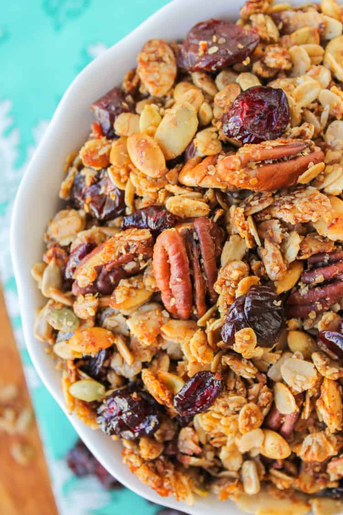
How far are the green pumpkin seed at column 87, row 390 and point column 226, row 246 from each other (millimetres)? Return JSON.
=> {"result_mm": 55}
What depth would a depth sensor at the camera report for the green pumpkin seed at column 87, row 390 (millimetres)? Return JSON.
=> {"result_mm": 226}
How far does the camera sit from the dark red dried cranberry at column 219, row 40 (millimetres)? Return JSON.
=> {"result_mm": 220}
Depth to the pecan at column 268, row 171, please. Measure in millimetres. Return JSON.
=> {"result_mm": 205}
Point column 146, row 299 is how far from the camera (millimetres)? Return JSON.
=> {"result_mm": 219}
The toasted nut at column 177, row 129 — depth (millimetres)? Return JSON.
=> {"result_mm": 217}
